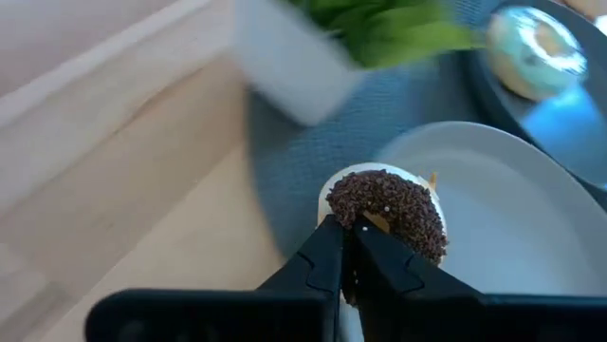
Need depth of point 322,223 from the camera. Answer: Around 92 mm.
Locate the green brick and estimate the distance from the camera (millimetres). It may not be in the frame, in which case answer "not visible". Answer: not visible
